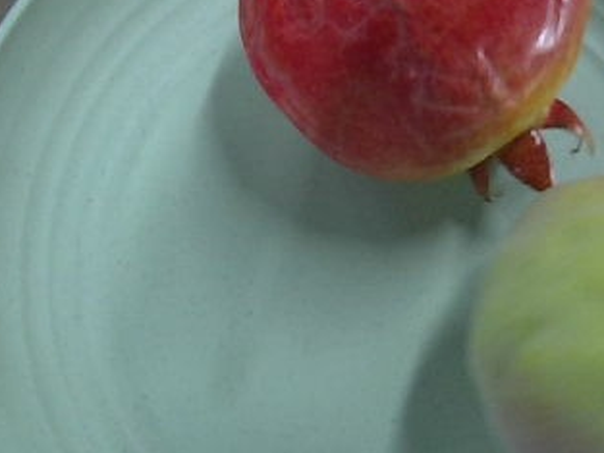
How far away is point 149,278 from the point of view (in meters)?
0.235

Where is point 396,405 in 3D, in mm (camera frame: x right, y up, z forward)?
(25, -46, 235)

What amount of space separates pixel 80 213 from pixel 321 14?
8.9 cm

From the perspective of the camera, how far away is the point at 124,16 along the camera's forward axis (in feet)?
0.759

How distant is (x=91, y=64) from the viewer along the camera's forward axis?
231 mm

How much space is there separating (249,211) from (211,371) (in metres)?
0.043

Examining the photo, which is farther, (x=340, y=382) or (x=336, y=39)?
(x=340, y=382)

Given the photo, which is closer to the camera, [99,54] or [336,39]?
[336,39]

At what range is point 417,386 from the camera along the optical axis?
235mm

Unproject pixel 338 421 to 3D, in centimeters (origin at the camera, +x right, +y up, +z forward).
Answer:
(1.0, -5.0, 23.5)

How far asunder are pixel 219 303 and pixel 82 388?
4.0 cm

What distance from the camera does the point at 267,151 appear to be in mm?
240

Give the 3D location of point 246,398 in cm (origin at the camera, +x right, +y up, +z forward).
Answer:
(-1.4, -4.4, 23.5)

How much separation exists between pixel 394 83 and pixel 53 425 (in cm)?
12.0

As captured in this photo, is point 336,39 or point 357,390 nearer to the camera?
point 336,39

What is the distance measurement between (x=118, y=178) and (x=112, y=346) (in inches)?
1.70

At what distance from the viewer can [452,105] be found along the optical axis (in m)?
0.183

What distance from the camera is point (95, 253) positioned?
23.3 centimetres

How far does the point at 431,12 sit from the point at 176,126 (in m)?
0.088

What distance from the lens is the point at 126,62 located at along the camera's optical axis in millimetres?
234

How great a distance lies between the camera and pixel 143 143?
9.31 inches
